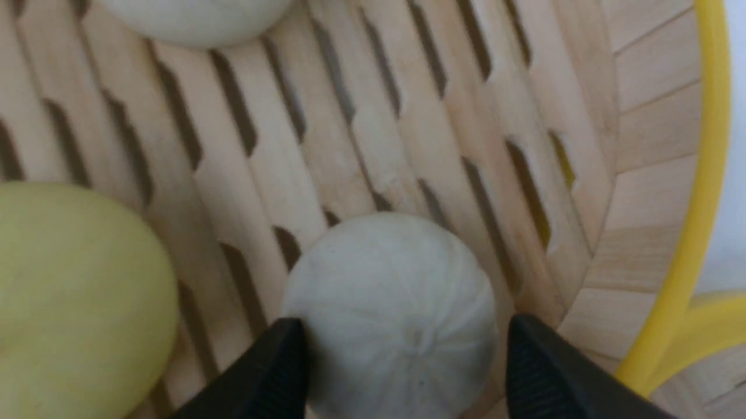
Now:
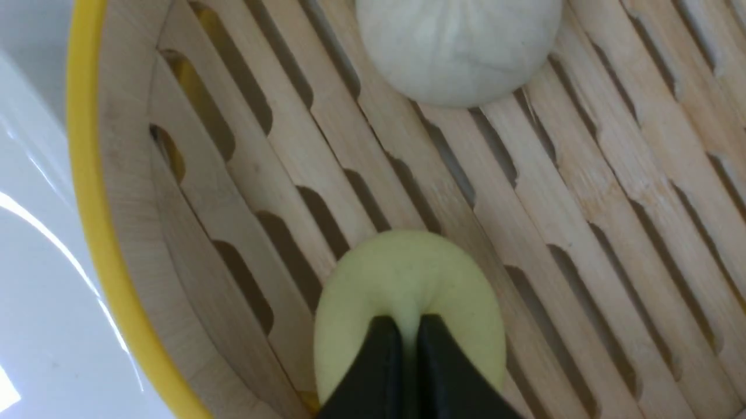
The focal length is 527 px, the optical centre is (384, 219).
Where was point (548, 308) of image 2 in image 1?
[259, 294]
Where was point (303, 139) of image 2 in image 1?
[1, 55]
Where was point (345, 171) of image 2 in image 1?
[45, 101]
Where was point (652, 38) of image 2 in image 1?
[427, 30]
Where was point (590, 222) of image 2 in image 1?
[325, 209]
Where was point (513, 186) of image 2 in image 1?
[247, 155]
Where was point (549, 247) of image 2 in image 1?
[275, 229]
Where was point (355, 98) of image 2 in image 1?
[79, 18]
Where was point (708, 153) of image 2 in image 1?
[465, 160]
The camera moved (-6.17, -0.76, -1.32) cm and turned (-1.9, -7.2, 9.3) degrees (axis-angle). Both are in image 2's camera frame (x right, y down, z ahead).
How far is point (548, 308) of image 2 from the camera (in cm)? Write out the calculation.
Same point in image 1: (259, 294)
Lens distortion: small
Without the rotation = (259, 294) rotated by (1.9, 7.2, -9.3) degrees = (339, 288)
Parallax in x = 339 - 548 = -209 px
Pixels from centre = 339 - 384 = -45 px
Depth = (focal length * move right - pixels from centre * move ahead) / parallax = (527 * (-6.17) - (-45) * (-1.32)) / (-209) = (-3251.59 - 59.4) / (-209) = -3310.99 / (-209) = 15.8 cm
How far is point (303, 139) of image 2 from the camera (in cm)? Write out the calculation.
Same point in image 1: (1, 55)
Lens distortion: small
Without the rotation = (1, 55) rotated by (1.9, 7.2, -9.3) degrees = (71, 104)
Parallax in x = 71 - 303 = -232 px
Pixels from centre = 71 - 384 = -313 px
Depth = (focal length * move right - pixels from centre * move ahead) / parallax = (527 * (-6.17) - (-313) * (-1.32)) / (-232) = (-3251.59 - 413.16) / (-232) = -3664.75 / (-232) = 15.8 cm
